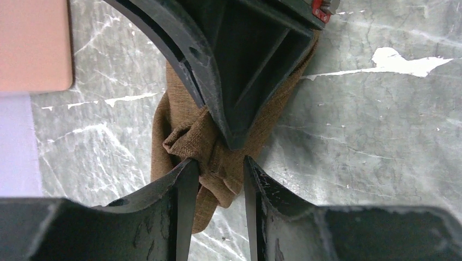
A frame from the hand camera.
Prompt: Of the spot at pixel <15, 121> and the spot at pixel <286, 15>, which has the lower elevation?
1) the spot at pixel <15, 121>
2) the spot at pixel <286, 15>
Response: 1

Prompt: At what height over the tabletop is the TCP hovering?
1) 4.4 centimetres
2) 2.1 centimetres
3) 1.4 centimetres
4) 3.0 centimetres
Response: 1

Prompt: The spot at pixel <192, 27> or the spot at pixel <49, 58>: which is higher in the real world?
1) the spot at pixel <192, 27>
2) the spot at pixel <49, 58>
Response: 1

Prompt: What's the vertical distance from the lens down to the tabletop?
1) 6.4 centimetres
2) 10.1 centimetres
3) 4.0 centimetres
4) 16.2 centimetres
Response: 4

